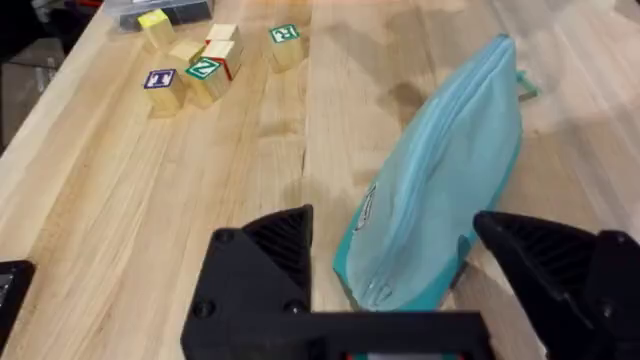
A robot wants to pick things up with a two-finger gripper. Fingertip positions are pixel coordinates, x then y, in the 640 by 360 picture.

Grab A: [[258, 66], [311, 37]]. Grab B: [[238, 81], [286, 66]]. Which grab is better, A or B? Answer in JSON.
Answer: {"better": "A", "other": "slips"}

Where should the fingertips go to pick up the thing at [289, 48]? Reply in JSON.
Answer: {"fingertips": [[263, 59], [309, 45]]}

